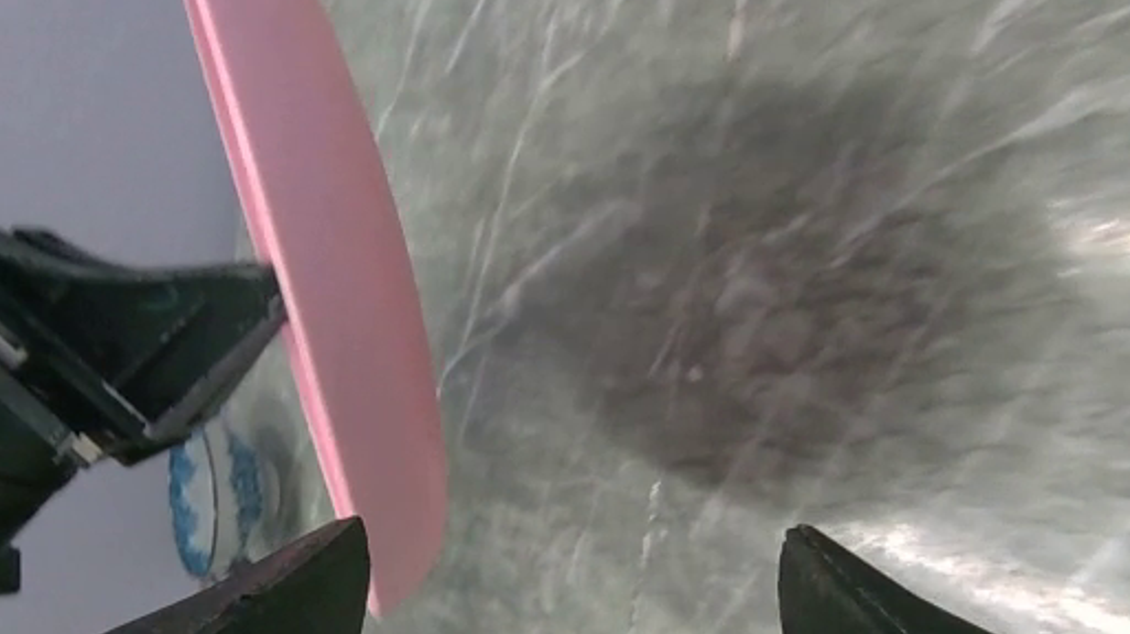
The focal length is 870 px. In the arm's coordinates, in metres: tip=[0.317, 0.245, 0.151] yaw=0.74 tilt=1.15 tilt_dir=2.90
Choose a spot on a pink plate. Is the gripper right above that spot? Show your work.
Pink plate: at (309, 177)
Going straight down, the gripper lands at: (978, 497)
Error right in the image ≈ -0.068 m
Error up in the image ≈ 0.074 m
Image right, in the arm's axes = (cos(yaw), sin(yaw)) = (cos(0.74), sin(0.74)) = (0.738, 0.674)
Image up, in the arm's axes = (-sin(yaw), cos(yaw)) = (-0.674, 0.738)
Move = error right · image right + error up · image up = -0.068 · (0.738, 0.674) + 0.074 · (-0.674, 0.738) = (-0.100, 0.009) m
New position = tip + move = (0.317, 0.245) + (-0.100, 0.009) = (0.217, 0.254) m
Length of the move = √((-0.100)² + 0.009²) = 0.100 m
Lined up (within 0.02 m)? 0.100 ≥ 0.02, so no
